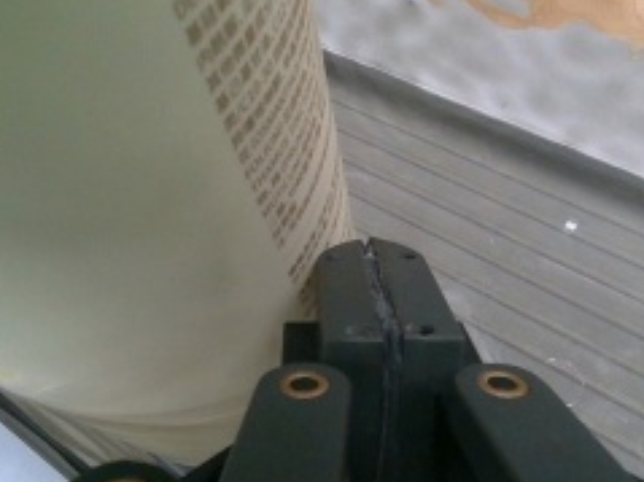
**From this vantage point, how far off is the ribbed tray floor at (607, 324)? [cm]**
16.2 centimetres

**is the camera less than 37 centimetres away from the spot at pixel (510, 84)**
yes

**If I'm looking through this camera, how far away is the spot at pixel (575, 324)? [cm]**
16.3 centimetres

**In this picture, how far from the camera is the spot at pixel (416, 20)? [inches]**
7.4 inches

